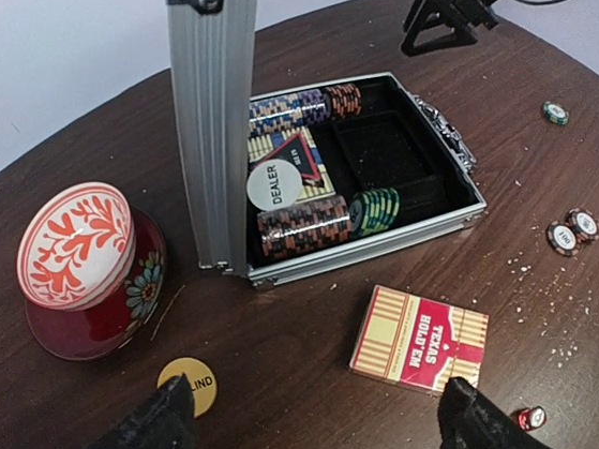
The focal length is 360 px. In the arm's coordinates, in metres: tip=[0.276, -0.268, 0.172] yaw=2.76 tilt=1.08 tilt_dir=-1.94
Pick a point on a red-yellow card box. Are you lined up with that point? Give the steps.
Red-yellow card box: pixel (418, 342)
Spot straight below the gripper: (322, 429)
Offset right in the image: about 0.068 m
Offset up in the image: about 0.056 m
Image right, in the arm's axes = (cos(yaw), sin(yaw)) = (cos(2.76), sin(2.76)) = (-0.928, 0.372)
Image up, in the arm's axes = (-sin(yaw), cos(yaw)) = (-0.372, -0.928)
Move = offset right * image right + offset up * image up = 0.068 * (-0.928, 0.372) + 0.056 * (-0.372, -0.928) = (-0.084, -0.027) m
New position = tip + move = (0.276, -0.268) + (-0.084, -0.027) = (0.192, -0.295) m
Length of the move = sqrt((-0.084)^2 + (-0.027)^2) = 0.088 m
Lined up (within 0.02 m)? 0.088 >= 0.02, so no
